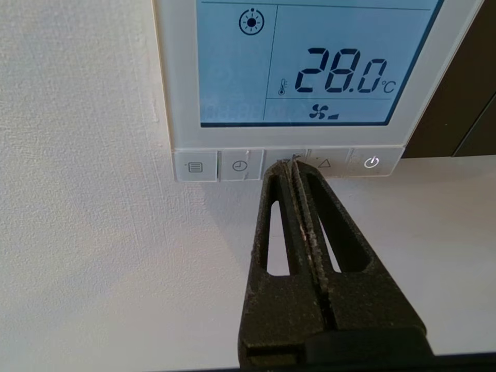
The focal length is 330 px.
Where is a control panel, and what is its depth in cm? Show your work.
Location: (293, 136)
Edge pixels: (164, 90), (434, 90)
Size in pixels = 434 - 164 = 270 px
True size ≈ 8.4 cm
Distance = focal length * true size / size in pixels = 330 * 8.4 / 270 = 10.3 cm
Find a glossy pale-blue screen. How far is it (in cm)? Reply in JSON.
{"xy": [303, 62], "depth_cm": 9.3}
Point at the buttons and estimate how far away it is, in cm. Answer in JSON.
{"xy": [239, 166], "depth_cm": 11.9}
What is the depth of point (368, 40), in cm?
9.1
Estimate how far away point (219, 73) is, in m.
0.094
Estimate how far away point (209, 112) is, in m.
0.102
